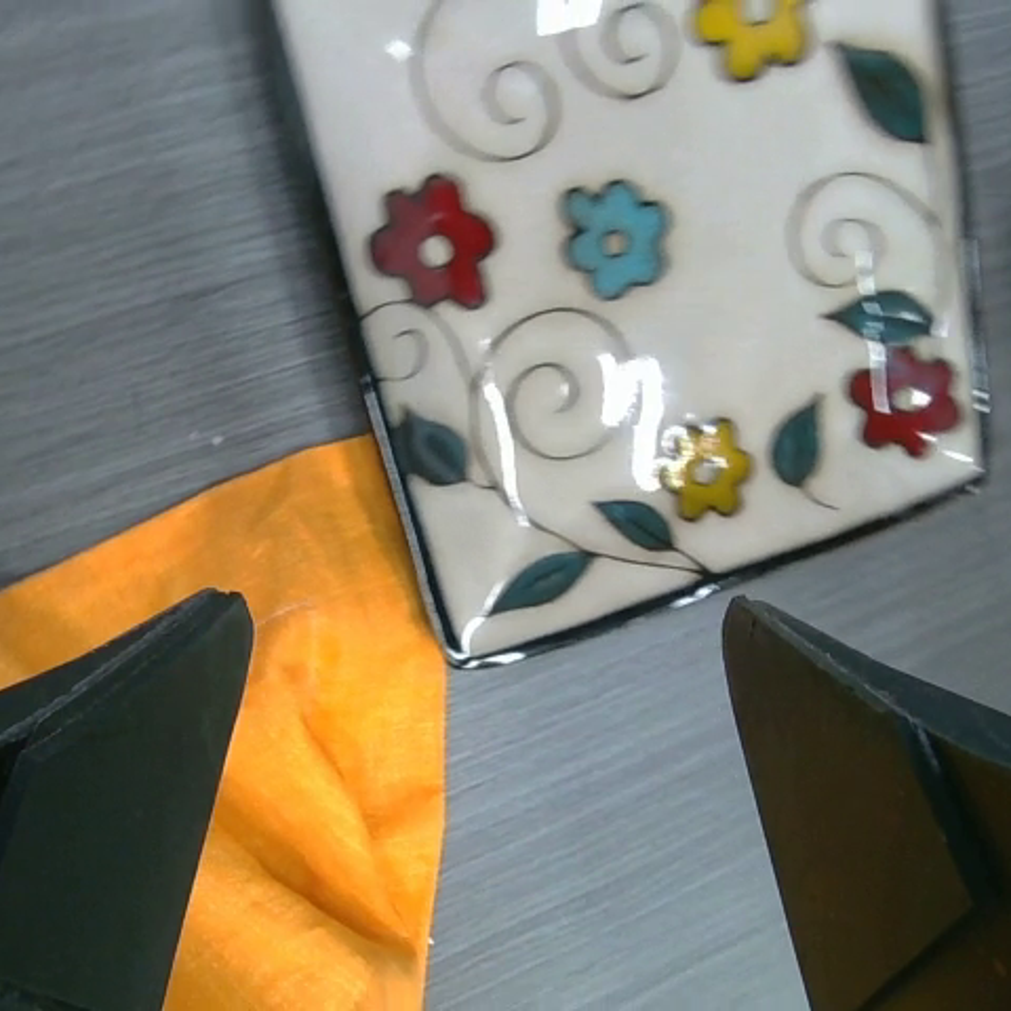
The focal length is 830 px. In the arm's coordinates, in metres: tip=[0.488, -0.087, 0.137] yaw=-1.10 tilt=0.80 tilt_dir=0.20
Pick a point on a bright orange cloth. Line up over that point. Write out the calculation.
Bright orange cloth: pixel (321, 858)
Going straight down, the gripper lands at: (400, 534)
Offset right in the picture ≈ -0.026 m
Offset up in the picture ≈ -0.097 m
Picture right, in the arm's axes = (cos(yaw), sin(yaw)) = (cos(-1.10), sin(-1.10)) = (0.454, -0.891)
Picture up, in the arm's axes = (-sin(yaw), cos(yaw)) = (0.891, 0.454)
Move = offset right * picture right + offset up * picture up = -0.026 * (0.454, -0.891) + (-0.097) * (0.891, 0.454) = (-0.098, -0.021) m
Target = tip + move = (0.488, -0.087) + (-0.098, -0.021) = (0.390, -0.108) m
Distance to move = sqrt((-0.098)^2 + (-0.021)^2) = 0.100 m
Lined up to begin with (within 0.02 m)? 0.100 >= 0.02, so no
